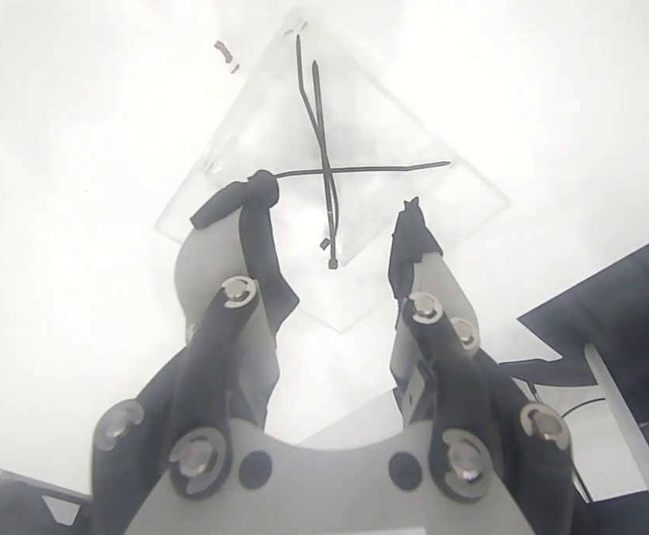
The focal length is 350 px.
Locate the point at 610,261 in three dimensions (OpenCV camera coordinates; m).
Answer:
(0.151, -0.005, 0.180)

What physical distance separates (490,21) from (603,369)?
0.699m

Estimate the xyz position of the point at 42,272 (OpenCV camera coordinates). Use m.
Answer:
(-0.164, 0.001, 0.211)

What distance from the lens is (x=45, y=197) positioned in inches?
6.92

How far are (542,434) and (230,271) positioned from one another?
8.1cm

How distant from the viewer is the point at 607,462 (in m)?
1.019

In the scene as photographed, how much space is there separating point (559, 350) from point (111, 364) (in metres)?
0.756

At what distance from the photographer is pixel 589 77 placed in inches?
4.86

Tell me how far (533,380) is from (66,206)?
34.87 inches

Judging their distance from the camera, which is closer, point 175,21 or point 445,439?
point 445,439

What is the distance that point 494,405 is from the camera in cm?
8.0

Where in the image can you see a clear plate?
(400, 141)

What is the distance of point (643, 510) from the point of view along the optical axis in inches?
36.12

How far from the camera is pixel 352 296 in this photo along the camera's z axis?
0.684 ft

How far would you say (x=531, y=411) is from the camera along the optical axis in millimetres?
76

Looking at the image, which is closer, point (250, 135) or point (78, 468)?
point (250, 135)

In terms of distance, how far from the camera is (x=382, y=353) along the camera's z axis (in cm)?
24.0

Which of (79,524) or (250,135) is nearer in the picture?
(250,135)
